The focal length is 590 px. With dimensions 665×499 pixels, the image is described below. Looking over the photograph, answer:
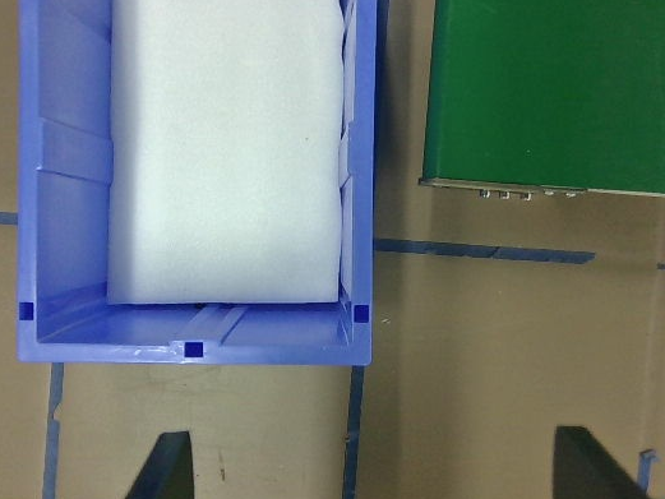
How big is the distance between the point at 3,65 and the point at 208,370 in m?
0.30

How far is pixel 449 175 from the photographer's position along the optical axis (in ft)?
1.32

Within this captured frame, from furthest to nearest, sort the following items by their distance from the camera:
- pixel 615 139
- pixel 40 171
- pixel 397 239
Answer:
pixel 397 239, pixel 615 139, pixel 40 171

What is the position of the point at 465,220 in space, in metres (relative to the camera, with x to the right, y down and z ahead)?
(0.107, -0.024, 0.476)

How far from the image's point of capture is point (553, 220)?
477mm

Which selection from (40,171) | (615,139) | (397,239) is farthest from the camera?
(397,239)

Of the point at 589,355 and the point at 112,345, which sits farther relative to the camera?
the point at 589,355

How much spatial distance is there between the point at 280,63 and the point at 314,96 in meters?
0.04

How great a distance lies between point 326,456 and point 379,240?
0.18 m

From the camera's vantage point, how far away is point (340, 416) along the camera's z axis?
1.580ft

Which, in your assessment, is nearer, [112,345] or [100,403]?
[112,345]

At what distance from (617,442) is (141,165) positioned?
434 millimetres

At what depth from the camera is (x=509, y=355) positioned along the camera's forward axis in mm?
481

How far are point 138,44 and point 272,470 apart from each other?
0.35 metres

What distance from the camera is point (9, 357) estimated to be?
1.562 ft

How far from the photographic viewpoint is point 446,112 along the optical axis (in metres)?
0.40

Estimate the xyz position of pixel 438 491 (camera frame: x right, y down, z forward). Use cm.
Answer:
(8.6, 19.6, 48.6)

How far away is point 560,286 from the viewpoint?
0.48 metres

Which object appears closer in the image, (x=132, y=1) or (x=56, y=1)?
(x=56, y=1)

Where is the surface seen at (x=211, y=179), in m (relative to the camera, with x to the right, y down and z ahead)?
(-0.089, -0.052, 0.431)

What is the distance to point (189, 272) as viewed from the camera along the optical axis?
43.3 cm

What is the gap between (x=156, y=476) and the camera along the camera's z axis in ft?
0.40

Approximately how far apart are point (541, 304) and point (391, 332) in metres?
0.12
